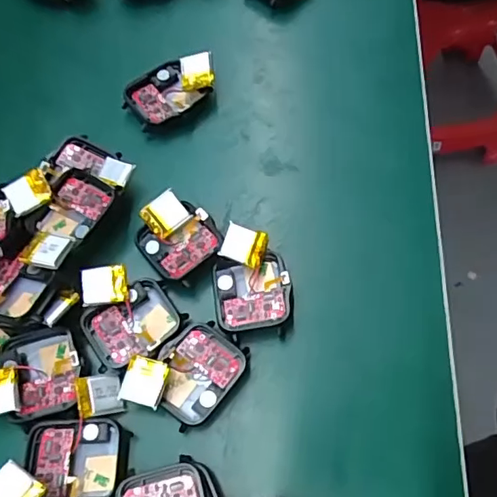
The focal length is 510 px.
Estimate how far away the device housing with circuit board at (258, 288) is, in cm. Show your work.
Edges: (269, 249), (269, 327)
Physical size ≈ 4.0 cm
Size in pixels = 327 - 249 = 78 px
Depth = focal length × physical size / size in pixels = 510 × 4.0 / 78 = 26.2 cm
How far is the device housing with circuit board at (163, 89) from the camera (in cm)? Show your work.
Edges: (122, 108), (212, 63)
Physical size ≈ 5.9 cm
Size in pixels = √((212 - 122)² + (108 - 63)²) = 101 px
Depth = focal length × physical size / size in pixels = 510 × 5.9 / 101 = 29.8 cm
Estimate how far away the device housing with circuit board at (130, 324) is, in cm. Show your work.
Edges: (91, 346), (172, 302)
Physical size ≈ 4.6 cm
Size in pixels = √((172 - 91)² + (346 - 302)²) = 92 px
Depth = focal length × physical size / size in pixels = 510 × 4.6 / 92 = 25.5 cm
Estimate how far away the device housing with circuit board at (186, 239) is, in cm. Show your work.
Edges: (145, 205), (203, 263)
Physical size ≈ 4.3 cm
Size in pixels = √((203 - 145)² + (263 - 205)²) = 82 px
Depth = focal length × physical size / size in pixels = 510 × 4.3 / 82 = 26.7 cm
